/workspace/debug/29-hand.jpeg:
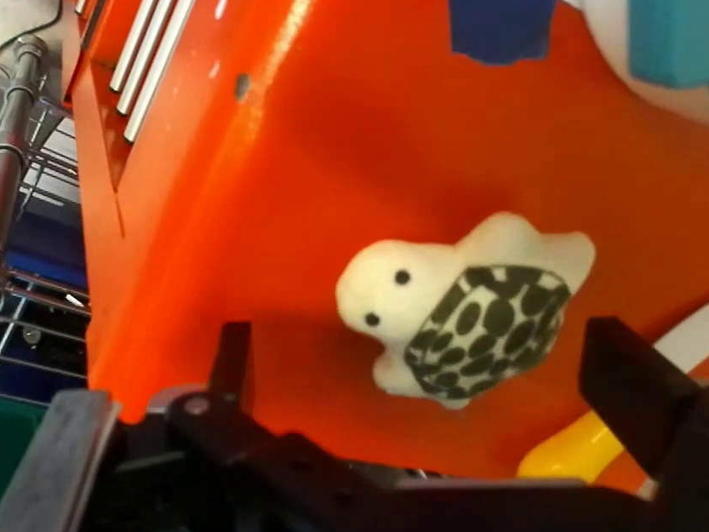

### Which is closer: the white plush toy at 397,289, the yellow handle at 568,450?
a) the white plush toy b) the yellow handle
a) the white plush toy

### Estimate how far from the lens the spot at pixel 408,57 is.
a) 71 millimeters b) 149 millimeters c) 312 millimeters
b) 149 millimeters

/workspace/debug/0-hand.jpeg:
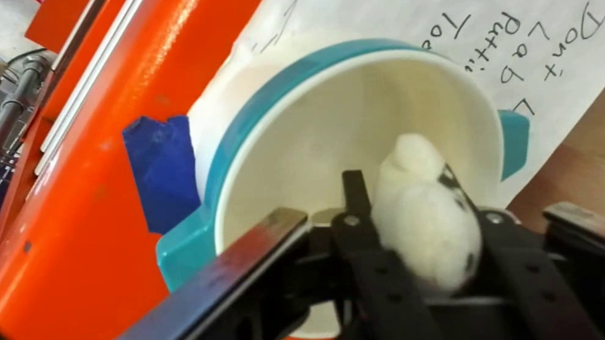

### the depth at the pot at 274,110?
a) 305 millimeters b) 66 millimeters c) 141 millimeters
c) 141 millimeters

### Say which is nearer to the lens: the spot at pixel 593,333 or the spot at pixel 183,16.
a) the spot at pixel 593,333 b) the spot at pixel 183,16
a) the spot at pixel 593,333

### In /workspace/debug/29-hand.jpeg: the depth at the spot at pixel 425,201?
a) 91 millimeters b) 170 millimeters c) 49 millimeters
b) 170 millimeters

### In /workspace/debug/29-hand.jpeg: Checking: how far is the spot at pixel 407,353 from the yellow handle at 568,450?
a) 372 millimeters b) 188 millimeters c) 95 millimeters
c) 95 millimeters

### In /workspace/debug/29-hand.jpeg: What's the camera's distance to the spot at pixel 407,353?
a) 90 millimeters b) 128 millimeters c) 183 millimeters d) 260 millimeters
c) 183 millimeters

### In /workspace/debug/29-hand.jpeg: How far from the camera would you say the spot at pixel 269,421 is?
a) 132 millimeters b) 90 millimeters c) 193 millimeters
c) 193 millimeters

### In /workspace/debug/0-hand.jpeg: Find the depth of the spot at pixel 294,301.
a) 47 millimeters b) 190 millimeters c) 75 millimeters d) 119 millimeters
d) 119 millimeters

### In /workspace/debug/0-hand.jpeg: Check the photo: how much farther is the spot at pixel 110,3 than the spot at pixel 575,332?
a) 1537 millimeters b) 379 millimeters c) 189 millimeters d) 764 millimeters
b) 379 millimeters

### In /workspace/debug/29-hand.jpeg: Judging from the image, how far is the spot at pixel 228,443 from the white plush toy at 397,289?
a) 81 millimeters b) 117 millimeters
a) 81 millimeters

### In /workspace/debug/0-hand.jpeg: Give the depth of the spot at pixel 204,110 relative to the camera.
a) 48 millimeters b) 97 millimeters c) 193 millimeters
c) 193 millimeters

